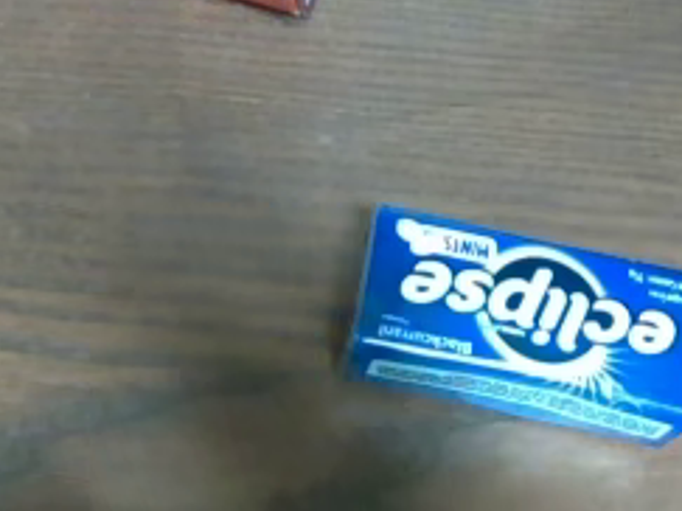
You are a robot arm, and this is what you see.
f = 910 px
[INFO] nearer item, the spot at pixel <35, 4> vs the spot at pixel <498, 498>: spot at pixel <498, 498>
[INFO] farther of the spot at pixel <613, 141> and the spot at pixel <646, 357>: spot at pixel <613, 141>
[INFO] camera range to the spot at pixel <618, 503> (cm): 21
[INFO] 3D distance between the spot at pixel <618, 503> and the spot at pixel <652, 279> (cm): 5
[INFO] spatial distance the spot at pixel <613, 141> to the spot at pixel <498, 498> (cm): 11
